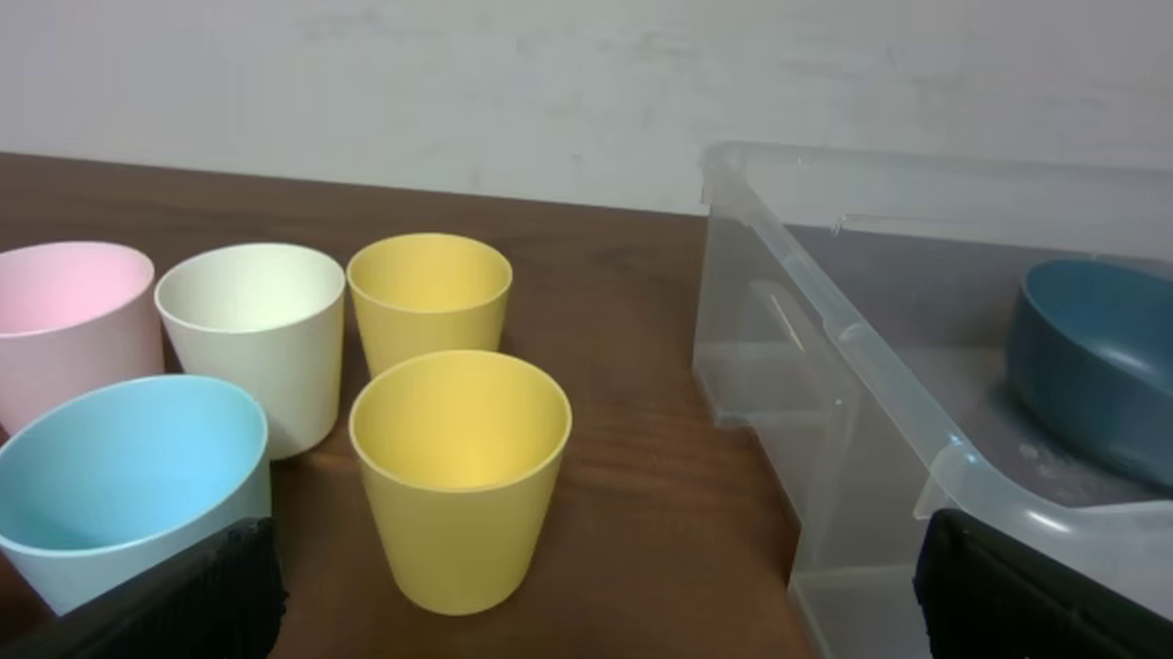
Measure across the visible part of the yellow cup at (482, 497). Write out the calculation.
Physical size: about 9.9 cm
Edges: (440, 353), (510, 594)
Size in pixels = sqrt((510 - 440)^2 + (594 - 353)^2) = 251 px
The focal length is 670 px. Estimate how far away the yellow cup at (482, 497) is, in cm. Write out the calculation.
Distance = focal length * physical size / size in pixels = 670 * 9.9 / 251 = 26.4 cm
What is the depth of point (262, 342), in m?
0.27
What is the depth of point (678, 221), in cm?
60.7
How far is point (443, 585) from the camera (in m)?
0.25
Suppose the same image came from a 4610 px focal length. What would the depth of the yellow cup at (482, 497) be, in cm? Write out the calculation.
Distance = focal length * physical size / size in pixels = 4610 * 9.9 / 251 = 181.8 cm
